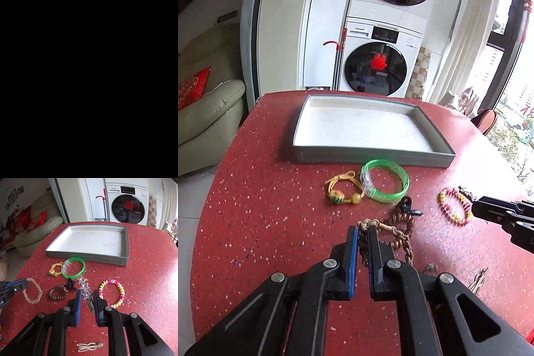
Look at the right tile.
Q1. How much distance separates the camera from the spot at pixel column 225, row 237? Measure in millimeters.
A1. 162 mm.

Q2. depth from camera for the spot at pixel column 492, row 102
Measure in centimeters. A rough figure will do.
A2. 87 cm.

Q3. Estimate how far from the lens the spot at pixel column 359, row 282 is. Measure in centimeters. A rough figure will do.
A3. 16 cm.

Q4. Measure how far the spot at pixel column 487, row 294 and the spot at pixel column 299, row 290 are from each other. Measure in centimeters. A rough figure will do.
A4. 26 cm.

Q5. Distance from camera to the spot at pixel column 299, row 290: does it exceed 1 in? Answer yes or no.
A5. Yes.

